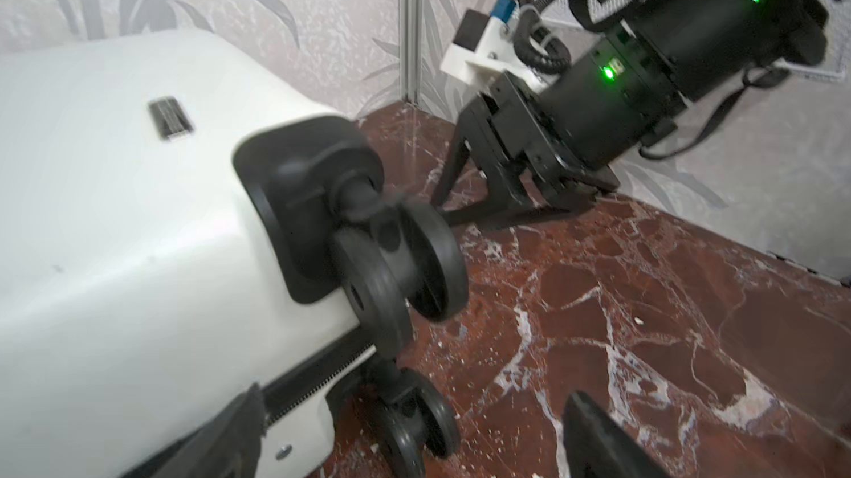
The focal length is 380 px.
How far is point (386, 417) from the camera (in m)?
0.26
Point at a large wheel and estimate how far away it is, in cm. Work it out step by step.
Position in the image: (370, 286)
Opposite edges: (341, 228), (401, 348)
Size in the image = √((401 − 341)² + (348 − 228)²) = 134 px
Real size ≈ 5.2 cm
Depth = focal length × real size / size in the image = 380 × 5.2 / 134 = 14.7 cm
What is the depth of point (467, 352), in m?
0.35
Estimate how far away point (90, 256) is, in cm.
13.0
